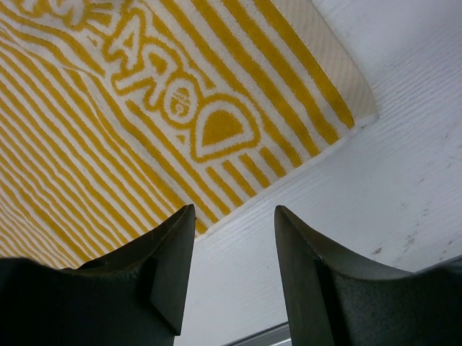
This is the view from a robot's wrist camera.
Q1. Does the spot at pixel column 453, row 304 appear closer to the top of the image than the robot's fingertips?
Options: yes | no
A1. no

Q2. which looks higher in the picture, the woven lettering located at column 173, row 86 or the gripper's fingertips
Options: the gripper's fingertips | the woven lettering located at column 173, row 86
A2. the woven lettering located at column 173, row 86

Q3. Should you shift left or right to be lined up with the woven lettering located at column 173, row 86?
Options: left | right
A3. left

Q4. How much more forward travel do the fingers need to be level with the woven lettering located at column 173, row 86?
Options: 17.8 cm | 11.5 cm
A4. 11.5 cm

